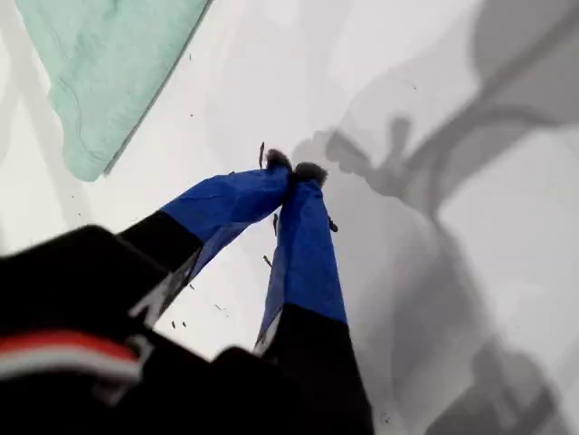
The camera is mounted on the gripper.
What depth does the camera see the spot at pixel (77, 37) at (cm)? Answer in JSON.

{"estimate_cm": 26.5}

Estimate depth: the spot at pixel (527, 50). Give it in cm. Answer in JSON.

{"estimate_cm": 12.0}

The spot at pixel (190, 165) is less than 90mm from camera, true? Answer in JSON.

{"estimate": false}

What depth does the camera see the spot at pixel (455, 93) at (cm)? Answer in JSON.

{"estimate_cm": 13.3}

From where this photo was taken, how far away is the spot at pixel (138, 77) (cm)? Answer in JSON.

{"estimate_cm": 22.9}

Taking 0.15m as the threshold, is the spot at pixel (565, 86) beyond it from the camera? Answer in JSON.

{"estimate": false}

